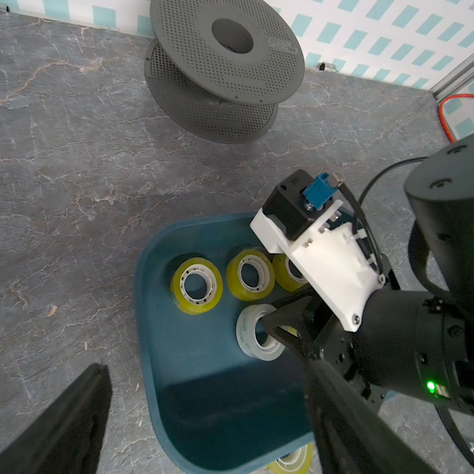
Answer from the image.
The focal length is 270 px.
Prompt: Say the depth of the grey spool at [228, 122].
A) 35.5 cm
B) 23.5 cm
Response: A

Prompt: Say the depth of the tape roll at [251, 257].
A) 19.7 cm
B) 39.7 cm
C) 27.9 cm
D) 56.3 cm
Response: C

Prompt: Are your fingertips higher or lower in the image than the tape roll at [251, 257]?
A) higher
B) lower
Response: B

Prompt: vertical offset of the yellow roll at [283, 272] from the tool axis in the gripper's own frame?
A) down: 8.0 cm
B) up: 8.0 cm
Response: A

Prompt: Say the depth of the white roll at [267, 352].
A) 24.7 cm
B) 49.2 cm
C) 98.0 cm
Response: A

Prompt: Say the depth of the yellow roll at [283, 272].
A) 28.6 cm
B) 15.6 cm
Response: A

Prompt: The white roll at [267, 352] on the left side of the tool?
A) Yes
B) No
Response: B

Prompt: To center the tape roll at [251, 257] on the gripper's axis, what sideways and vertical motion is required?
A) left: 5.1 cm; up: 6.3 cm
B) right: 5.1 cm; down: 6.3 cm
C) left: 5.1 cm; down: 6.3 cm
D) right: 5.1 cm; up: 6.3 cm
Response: B

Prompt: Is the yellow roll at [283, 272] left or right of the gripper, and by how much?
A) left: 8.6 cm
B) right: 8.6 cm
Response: B

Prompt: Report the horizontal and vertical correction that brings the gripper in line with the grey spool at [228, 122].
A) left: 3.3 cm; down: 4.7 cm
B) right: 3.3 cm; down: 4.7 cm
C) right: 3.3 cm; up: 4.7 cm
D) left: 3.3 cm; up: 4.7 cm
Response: C

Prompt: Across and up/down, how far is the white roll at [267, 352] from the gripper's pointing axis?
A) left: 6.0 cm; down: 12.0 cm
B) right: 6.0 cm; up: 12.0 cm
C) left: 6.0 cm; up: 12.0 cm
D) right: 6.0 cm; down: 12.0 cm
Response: D

